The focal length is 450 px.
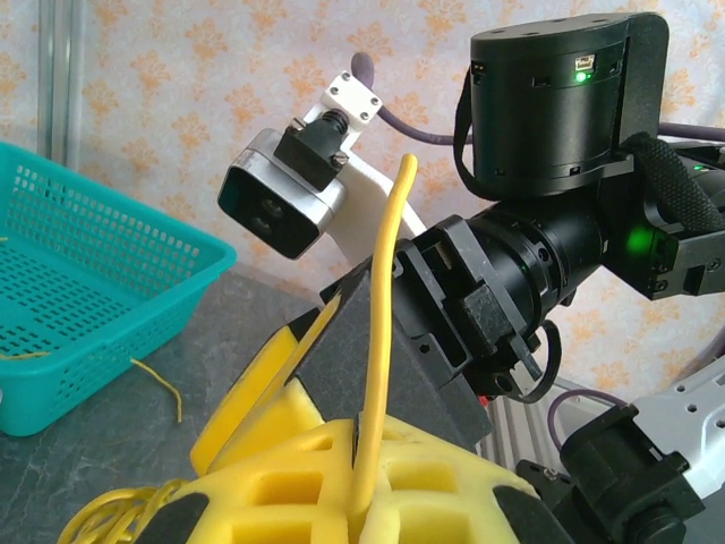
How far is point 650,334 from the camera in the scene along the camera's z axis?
626 millimetres

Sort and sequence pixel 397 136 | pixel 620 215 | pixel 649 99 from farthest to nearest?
pixel 397 136 → pixel 620 215 → pixel 649 99

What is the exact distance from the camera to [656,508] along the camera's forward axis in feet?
1.00

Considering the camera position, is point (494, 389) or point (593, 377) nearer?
point (494, 389)

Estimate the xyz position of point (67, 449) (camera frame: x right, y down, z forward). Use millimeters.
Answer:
(-221, 135, 337)

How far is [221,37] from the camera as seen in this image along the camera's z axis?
1.918ft

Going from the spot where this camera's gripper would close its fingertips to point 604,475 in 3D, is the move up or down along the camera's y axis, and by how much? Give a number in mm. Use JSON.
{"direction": "down", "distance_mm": 116}

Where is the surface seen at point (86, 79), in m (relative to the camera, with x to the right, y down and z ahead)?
(-0.391, -0.279, 0.637)

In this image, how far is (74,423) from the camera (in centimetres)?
35.7

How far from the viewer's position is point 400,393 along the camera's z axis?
0.12m

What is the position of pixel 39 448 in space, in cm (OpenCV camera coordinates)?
(-23.8, 13.1, 33.0)

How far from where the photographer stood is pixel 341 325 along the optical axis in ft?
0.38

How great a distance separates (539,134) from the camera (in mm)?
166

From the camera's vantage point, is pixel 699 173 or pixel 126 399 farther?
pixel 126 399

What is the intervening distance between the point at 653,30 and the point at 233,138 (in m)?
0.56

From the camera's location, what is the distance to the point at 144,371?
1.406ft

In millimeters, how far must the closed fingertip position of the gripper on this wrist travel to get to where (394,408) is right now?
23

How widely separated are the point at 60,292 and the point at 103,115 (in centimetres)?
31.3

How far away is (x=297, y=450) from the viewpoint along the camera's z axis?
7.5 cm

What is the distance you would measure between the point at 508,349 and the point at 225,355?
1.320 feet

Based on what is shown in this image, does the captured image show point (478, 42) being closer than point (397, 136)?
Yes

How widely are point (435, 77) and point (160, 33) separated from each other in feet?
1.23

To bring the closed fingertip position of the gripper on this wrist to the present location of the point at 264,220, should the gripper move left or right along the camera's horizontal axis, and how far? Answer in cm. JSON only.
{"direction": "left", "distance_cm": 3.7}

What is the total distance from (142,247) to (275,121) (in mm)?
251

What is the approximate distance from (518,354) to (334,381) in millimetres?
62

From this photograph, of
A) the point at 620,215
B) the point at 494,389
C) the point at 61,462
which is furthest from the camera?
the point at 61,462

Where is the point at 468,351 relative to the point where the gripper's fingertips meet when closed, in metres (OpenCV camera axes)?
(0.033, -0.010, 0.044)
